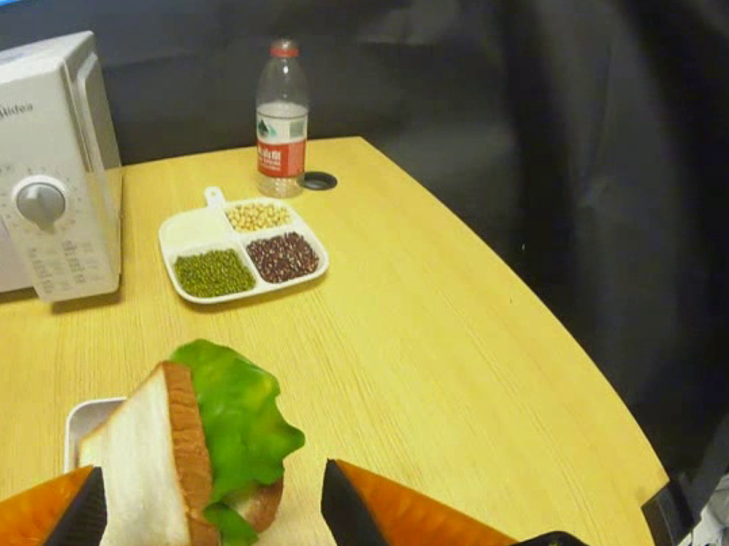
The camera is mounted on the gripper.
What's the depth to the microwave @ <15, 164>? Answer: 217 mm
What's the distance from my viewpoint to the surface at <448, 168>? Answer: 814 mm
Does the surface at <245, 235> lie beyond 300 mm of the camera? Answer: Yes
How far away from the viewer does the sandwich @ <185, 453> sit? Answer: 149 mm
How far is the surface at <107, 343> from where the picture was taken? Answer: 316 mm
